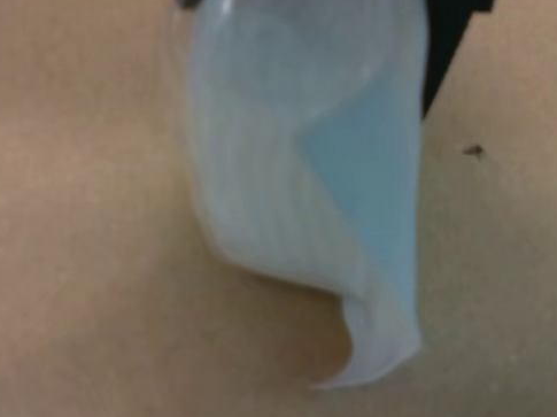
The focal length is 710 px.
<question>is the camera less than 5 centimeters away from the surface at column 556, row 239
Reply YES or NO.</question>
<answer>NO</answer>
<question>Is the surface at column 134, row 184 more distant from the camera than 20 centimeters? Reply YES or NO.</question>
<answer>NO</answer>
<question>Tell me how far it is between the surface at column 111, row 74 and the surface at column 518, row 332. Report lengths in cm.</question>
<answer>I get 8.6 centimeters.</answer>
